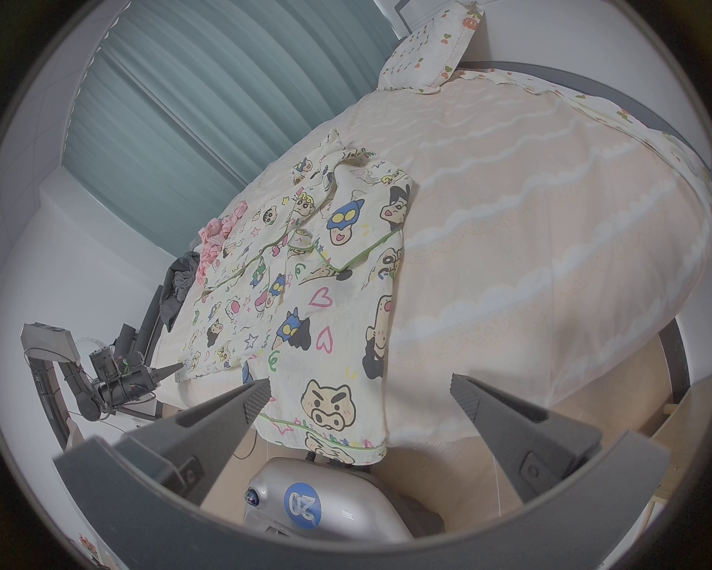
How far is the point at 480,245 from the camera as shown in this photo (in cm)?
13.2

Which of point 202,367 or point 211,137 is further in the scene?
point 211,137

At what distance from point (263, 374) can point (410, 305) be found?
0.16 m

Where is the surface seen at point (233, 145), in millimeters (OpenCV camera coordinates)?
(-1000, -1140, 1178)

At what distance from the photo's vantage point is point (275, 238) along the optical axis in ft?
1.05

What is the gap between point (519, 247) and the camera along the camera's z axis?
0.11 m

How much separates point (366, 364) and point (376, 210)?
0.463 feet

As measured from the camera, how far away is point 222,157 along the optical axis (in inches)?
48.73

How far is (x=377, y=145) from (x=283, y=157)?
0.98 m

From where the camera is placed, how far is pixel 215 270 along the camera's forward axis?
1.510ft

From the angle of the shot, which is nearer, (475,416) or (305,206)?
(475,416)

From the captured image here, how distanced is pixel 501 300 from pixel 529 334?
0.093 ft

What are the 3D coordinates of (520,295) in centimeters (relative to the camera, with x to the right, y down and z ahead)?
(10.9, 0.7, 10.2)

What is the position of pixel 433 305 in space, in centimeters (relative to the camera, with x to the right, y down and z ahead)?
(5.7, 1.4, 13.3)

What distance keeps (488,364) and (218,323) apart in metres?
0.40

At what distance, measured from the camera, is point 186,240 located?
1831mm

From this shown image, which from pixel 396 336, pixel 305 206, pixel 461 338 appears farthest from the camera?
pixel 305 206

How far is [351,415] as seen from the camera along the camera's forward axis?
0.13 metres

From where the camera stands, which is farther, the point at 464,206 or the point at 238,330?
the point at 238,330

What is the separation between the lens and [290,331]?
0.603 ft

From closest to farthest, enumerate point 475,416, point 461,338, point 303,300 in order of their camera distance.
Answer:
point 475,416 < point 461,338 < point 303,300

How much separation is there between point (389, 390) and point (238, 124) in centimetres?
186.2

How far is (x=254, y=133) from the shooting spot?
3.757 feet
